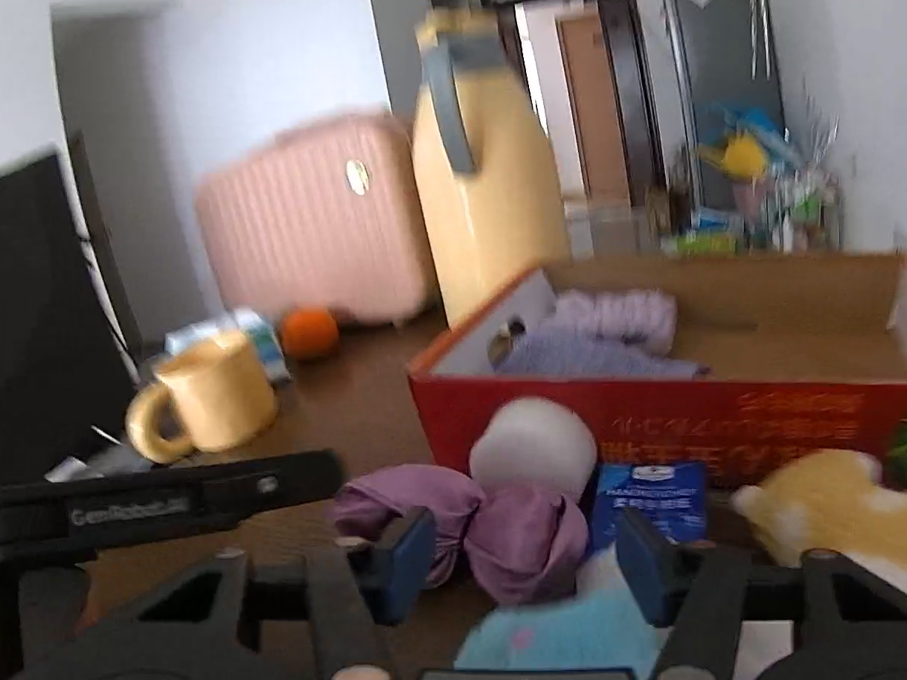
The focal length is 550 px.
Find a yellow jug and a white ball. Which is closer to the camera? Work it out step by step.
Yellow jug: pixel (481, 208), depth ≈ 48.0 cm
White ball: pixel (533, 446), depth ≈ 26.7 cm
Compare the depths: 26.7 < 48.0
Closer to the camera: white ball
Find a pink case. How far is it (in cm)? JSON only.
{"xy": [309, 222], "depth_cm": 57.0}
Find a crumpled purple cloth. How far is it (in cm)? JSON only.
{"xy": [481, 529], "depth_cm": 23.4}
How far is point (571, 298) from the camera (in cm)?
46.1
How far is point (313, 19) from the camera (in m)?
2.339
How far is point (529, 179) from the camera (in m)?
0.483
